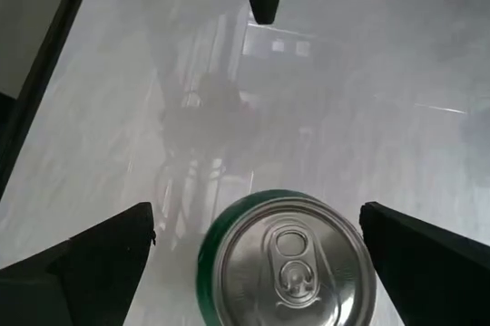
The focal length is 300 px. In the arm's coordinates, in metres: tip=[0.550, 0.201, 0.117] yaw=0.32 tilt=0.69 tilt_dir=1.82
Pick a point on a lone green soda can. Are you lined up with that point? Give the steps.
Lone green soda can: at (285, 263)
Spot straight below the gripper: (258, 215)
Offset right in the picture ≈ 0.009 m
Offset up in the picture ≈ -0.018 m
Picture right, in the arm's axes = (cos(yaw), sin(yaw)) = (cos(0.32), sin(0.32)) = (0.949, 0.315)
Picture up, in the arm's axes = (-sin(yaw), cos(yaw)) = (-0.315, 0.949)
Move = offset right × picture right + offset up × picture up = 0.009 × (0.949, 0.315) + (-0.018) × (-0.315, 0.949) = (0.014, -0.014) m
Target = tip + move = (0.550, 0.201) + (0.014, -0.014) = (0.564, 0.187) m
Distance to move = √(0.014² + (-0.014)²) = 0.01980 m
Lined up (within 0.02 m)? 0.01980 < 0.02, so yes
